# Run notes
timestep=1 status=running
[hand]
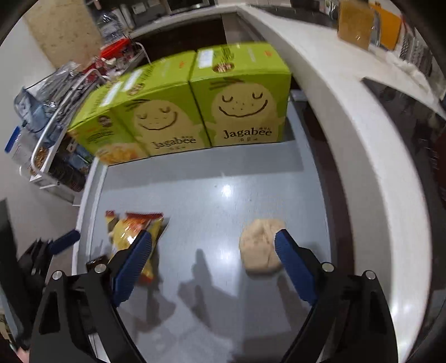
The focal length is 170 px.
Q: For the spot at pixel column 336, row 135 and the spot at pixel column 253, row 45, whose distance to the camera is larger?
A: the spot at pixel column 253, row 45
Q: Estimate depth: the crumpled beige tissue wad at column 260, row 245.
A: 0.157 m
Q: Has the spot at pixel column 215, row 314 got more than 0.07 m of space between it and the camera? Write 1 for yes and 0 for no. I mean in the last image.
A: 1
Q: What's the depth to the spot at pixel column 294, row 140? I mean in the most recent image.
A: 0.224 m
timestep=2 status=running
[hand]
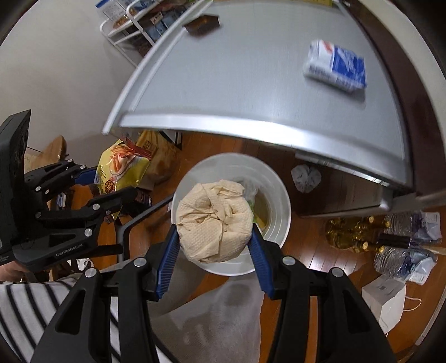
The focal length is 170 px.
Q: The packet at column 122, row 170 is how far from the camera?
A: 0.149 m
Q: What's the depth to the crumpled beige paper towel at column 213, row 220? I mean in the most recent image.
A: 0.107 m
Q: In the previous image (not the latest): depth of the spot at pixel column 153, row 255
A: 0.198 m
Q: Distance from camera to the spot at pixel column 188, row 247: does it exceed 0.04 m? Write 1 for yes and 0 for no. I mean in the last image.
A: 1
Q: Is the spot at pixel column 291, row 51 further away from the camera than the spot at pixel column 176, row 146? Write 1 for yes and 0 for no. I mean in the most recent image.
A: 0
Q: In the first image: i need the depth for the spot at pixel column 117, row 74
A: 0.603 m
